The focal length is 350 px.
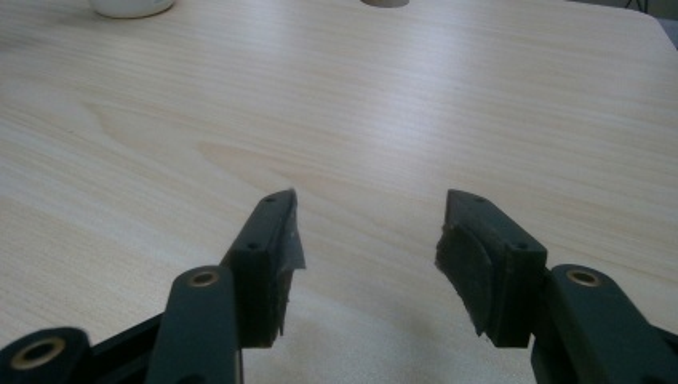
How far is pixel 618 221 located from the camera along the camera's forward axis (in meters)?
0.150

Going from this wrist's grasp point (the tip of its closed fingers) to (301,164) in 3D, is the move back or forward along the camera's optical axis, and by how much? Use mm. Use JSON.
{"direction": "forward", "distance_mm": 61}

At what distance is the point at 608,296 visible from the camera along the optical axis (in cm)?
6.0

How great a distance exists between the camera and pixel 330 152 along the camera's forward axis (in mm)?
180

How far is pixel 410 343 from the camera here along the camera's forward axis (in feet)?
0.378

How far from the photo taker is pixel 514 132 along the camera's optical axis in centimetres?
19.3

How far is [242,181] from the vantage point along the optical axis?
16.5cm

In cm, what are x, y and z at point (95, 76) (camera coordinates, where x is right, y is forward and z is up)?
(-16.3, 23.1, 7.8)

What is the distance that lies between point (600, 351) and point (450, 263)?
45mm

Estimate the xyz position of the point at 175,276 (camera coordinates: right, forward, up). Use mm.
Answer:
(-62, 131, -32)

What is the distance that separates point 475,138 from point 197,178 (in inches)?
5.75

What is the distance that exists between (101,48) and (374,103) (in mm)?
210

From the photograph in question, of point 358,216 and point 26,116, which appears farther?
point 26,116

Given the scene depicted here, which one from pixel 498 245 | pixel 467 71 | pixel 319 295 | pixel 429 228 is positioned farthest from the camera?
pixel 467 71

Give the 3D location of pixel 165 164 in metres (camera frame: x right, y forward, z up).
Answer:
(-0.086, 0.173, 0.014)

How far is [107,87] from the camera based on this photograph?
221 millimetres

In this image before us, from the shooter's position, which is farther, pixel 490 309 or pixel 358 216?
pixel 358 216

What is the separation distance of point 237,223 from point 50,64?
0.683 ft

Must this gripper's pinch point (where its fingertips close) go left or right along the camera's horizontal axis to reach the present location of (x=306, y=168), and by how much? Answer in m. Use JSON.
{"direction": "left", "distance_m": 0.025}

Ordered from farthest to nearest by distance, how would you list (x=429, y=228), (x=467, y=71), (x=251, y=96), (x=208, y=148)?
(x=467, y=71), (x=251, y=96), (x=208, y=148), (x=429, y=228)

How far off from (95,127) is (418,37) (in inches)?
9.18

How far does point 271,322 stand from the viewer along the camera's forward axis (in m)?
0.069

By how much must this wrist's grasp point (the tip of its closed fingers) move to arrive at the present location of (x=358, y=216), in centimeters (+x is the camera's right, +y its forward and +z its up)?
(0.0, 3.9, -0.4)

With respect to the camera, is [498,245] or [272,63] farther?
[272,63]

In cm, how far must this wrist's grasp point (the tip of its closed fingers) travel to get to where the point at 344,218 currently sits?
3.9

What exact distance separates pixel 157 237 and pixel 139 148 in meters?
0.064

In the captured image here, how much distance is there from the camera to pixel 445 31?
285mm
